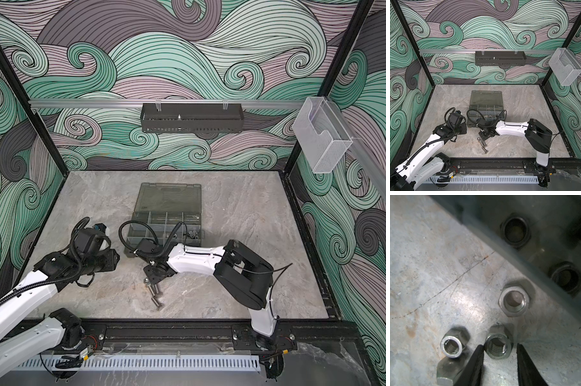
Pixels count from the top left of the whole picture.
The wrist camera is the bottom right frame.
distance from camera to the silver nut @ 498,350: 3.8 in
